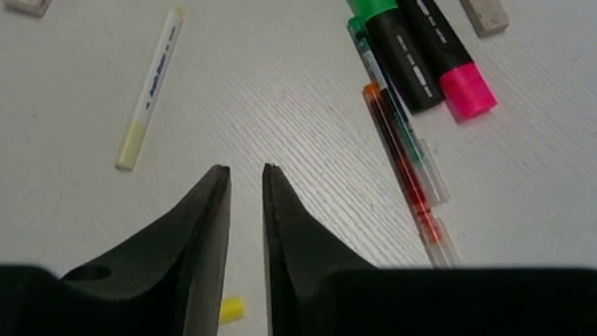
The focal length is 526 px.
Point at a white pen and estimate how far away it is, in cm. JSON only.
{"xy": [150, 90], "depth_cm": 35.9}
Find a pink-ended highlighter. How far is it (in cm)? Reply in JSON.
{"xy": [468, 90], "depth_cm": 34.4}
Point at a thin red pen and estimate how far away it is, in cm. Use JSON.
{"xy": [402, 171], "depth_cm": 33.8}
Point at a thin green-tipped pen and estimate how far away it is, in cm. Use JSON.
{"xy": [417, 150], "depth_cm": 34.0}
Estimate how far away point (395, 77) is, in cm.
35.7
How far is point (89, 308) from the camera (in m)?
0.04
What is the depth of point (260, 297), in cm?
31.8
